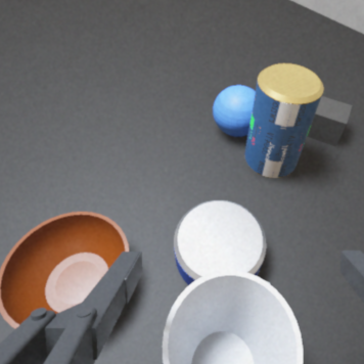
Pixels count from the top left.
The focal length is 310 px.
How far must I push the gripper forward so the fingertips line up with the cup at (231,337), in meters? 0.090 m
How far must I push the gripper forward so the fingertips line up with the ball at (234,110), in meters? 0.231 m
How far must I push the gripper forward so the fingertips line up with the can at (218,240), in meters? 0.123 m
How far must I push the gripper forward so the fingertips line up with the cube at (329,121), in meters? 0.253 m
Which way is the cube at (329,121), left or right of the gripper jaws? Right
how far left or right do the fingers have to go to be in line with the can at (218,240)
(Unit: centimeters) 1.2 cm to the left
